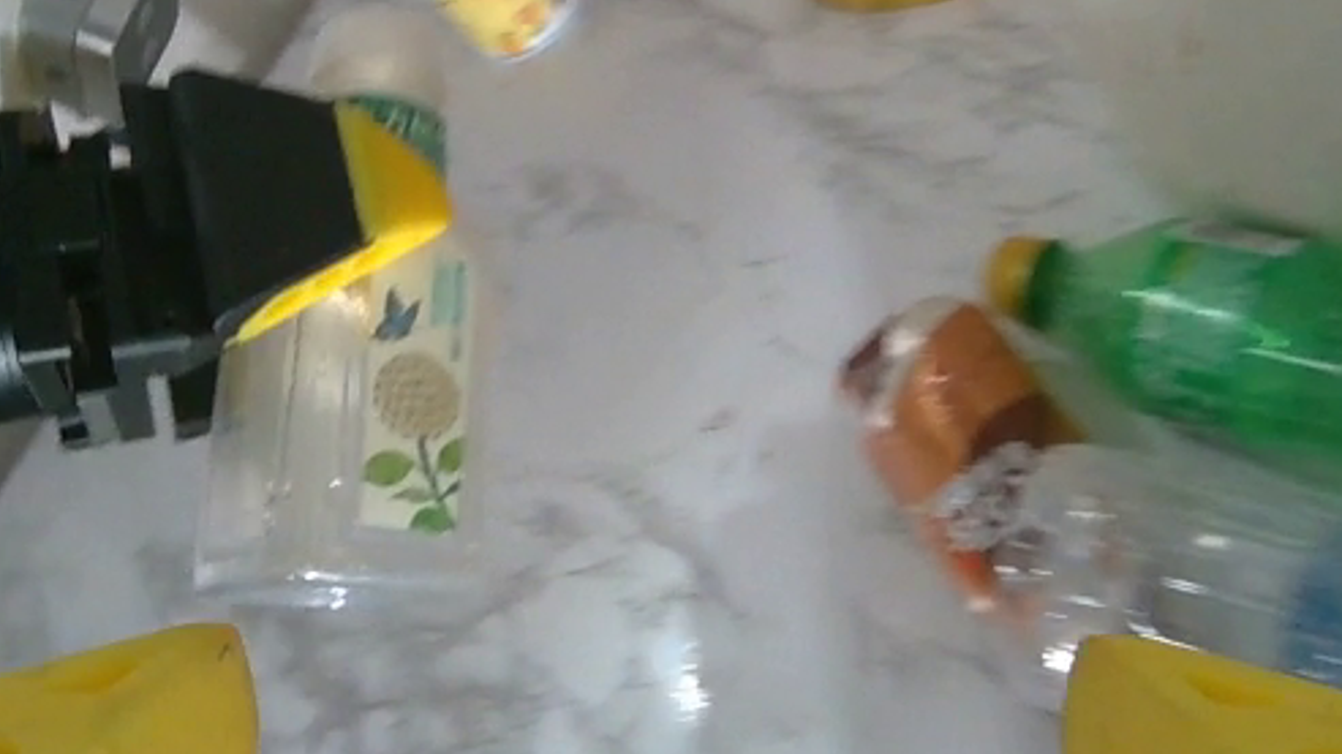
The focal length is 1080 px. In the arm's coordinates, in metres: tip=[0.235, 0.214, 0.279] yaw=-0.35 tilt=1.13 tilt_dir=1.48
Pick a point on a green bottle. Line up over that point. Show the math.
Green bottle: pixel (1291, 347)
Where the gripper would land: below the picture
Error right in the picture ≈ 0.077 m
Error up in the picture ≈ 0.124 m
Picture right, in the arm's axes = (cos(yaw), sin(yaw)) = (cos(-0.35), sin(-0.35)) = (0.939, -0.343)
Picture up, in the arm's axes = (-sin(yaw), cos(yaw)) = (0.343, 0.939)
Move = error right * picture right + error up * picture up = 0.077 * (0.939, -0.343) + 0.124 * (0.343, 0.939) = (0.115, 0.090) m
New position = tip + move = (0.235, 0.214) + (0.115, 0.090) = (0.350, 0.304) m
Distance to move = sqrt(0.115^2 + 0.090^2) = 0.146 m
Lined up already (within 0.02 m)? 0.146 >= 0.02, so no
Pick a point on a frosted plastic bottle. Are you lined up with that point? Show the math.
Frosted plastic bottle: pixel (341, 494)
Where the gripper would land: below the picture
Error right in the picture ≈ -0.127 m
Error up in the picture ≈ 0.076 m
Picture right, in the arm's axes = (cos(yaw), sin(yaw)) = (cos(-0.35), sin(-0.35)) = (0.939, -0.343)
Picture up, in the arm's axes = (-sin(yaw), cos(yaw)) = (0.343, 0.939)
Move = error right * picture right + error up * picture up = -0.127 * (0.939, -0.343) + 0.076 * (0.343, 0.939) = (-0.093, 0.115) m
New position = tip + move = (0.235, 0.214) + (-0.093, 0.115) = (0.142, 0.329) m
Distance to move = sqrt((-0.093)^2 + 0.115^2) = 0.148 m
Lined up (within 0.02 m)? 0.148 >= 0.02, so no
